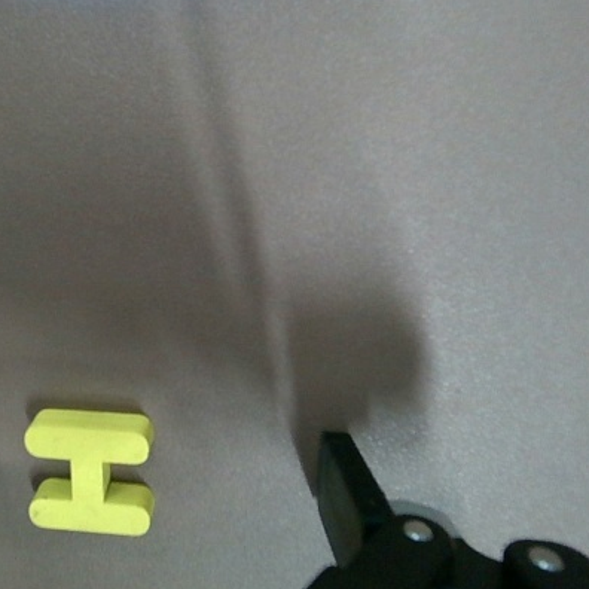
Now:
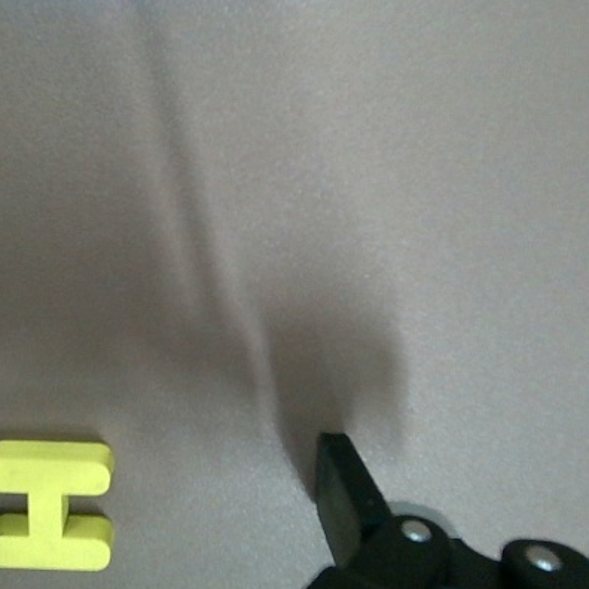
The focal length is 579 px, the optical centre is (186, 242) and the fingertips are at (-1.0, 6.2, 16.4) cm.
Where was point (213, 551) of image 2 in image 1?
[251, 522]
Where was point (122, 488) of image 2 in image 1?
[162, 458]
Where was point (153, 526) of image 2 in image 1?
[193, 495]
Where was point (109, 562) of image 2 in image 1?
[149, 529]
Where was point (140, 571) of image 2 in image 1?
[180, 538]
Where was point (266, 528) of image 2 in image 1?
[305, 503]
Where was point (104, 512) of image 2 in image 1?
[145, 480]
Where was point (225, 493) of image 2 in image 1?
[263, 466]
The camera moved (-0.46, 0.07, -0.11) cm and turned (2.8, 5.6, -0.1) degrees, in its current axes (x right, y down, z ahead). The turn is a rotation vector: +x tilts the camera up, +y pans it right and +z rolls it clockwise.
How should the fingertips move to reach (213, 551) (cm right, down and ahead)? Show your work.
Same point in image 1: (251, 522)
Lens distortion: small
With the camera's turn undone = (251, 522) rotated by (-2.8, -5.6, 0.1) degrees = (195, 556)
Parallax in x = 195 - 213 = -18 px
Pixels from centre = 195 - 186 = 9 px
Depth = (focal length * move right - pixels from centre * move ahead) / parallax = (579 * (-0.46) - 9 * (-0.11)) / (-18) = (-266.34 - (-0.99)) / (-18) = -265.35 / (-18) = 14.7 cm
Right of the camera = (x - centre x) * depth / focal length = (213 - 186) * 14.7 / 579 = 0.7 cm
Down from the camera = (y - centre y) * depth / focal length = (551 - 242) * 14.7 / 579 = 7.8 cm
From the fingertips = (right, down, depth) - fingertips = (0.7, 7.8, 14.7) - (-1.0, 6.2, 16.4) = (1.7, 1.6, -1.7) cm
Between the fingers? maybe
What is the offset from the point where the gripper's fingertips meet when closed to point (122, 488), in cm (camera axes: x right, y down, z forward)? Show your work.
Same point in image 1: (162, 458)
Lens distortion: small
With the camera's turn undone = (162, 458) rotated by (-2.8, -5.6, 0.1) degrees = (103, 493)
Parallax in x = 103 - 122 = -19 px
Pixels from centre = 103 - 186 = -83 px
Depth = (focal length * move right - pixels from centre * move ahead) / parallax = (579 * (-0.46) - (-83) * (-0.11)) / (-19) = (-266.34 - 9.13) / (-19) = -275.47 / (-19) = 14.5 cm
Right of the camera = (x - centre x) * depth / focal length = (122 - 186) * 14.5 / 579 = -1.6 cm
Down from the camera = (y - centre y) * depth / focal length = (488 - 242) * 14.5 / 579 = 6.2 cm
From the fingertips = (right, down, depth) - fingertips = (-1.6, 6.2, 14.5) - (-1.0, 6.2, 16.4) = (-0.6, 0.0, -1.9) cm
Between the fingers? yes
